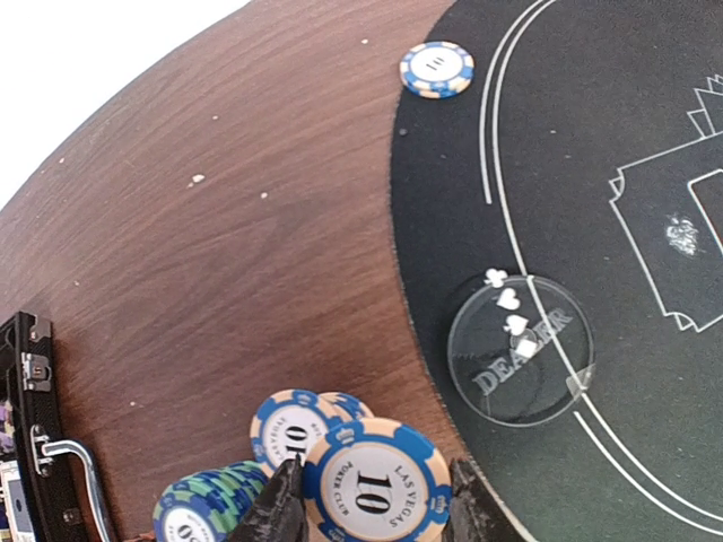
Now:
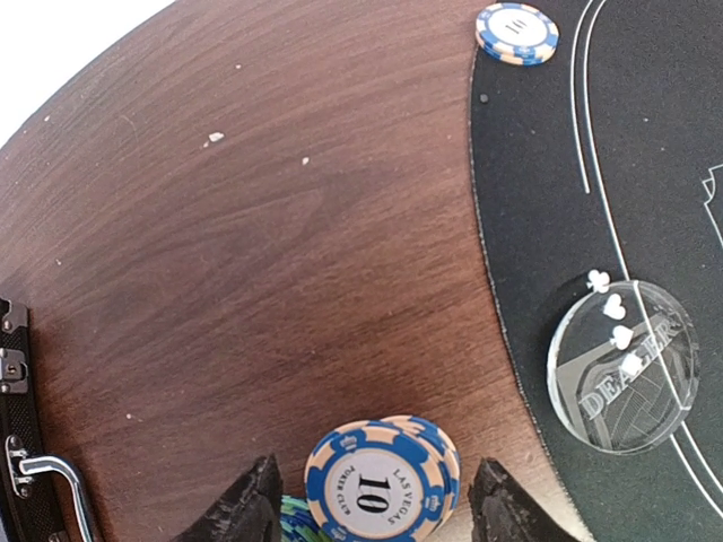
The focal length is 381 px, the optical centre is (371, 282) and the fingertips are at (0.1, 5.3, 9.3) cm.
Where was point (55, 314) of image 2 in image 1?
[74, 325]
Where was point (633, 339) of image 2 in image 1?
[527, 326]
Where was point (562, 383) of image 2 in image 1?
[458, 364]
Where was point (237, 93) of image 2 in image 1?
[214, 140]
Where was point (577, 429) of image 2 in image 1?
[475, 404]
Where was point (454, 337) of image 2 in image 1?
[373, 329]
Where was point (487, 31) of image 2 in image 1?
[409, 71]
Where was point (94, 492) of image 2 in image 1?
[103, 471]
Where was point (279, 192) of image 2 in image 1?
[244, 221]
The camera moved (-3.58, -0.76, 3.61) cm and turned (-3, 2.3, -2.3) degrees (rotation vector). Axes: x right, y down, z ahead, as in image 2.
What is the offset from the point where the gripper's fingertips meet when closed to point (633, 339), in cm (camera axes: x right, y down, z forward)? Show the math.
In image 1: (527, 326)
Lens distortion: too large to triangulate
Depth by eye ~ 11.1 cm
Right of the camera ~ 9.2 cm
Down from the camera ~ 2.0 cm
From the fingertips = (right, down, depth) - fingertips = (9.2, 2.0, 11.1) - (0.1, 5.3, 9.3) = (9.1, -3.3, 1.8) cm
Between the fingers? no
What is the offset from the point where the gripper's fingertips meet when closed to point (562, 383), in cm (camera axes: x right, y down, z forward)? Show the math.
In image 1: (458, 364)
Lens distortion: too large to triangulate
Depth by eye ~ 11.2 cm
Right of the camera ~ 6.3 cm
Down from the camera ~ 3.3 cm
From the fingertips = (right, down, depth) - fingertips = (6.3, 3.3, 11.2) - (0.1, 5.3, 9.3) = (6.2, -2.0, 1.9) cm
Between the fingers? no
